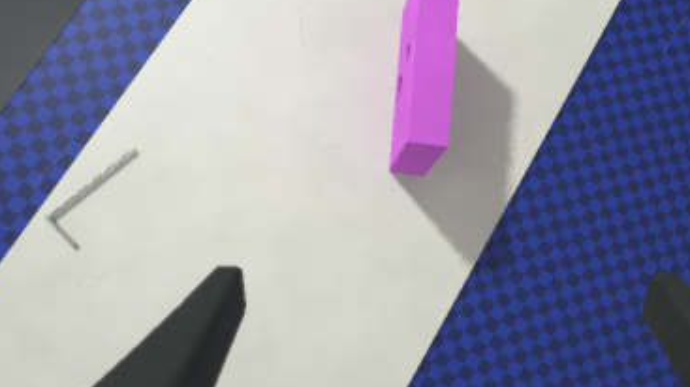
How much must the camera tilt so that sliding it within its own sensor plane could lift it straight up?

77 degrees.

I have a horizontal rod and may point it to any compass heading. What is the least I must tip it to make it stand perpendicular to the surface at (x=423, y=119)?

90 degrees.

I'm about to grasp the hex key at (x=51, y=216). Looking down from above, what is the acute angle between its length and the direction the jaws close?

45 degrees.

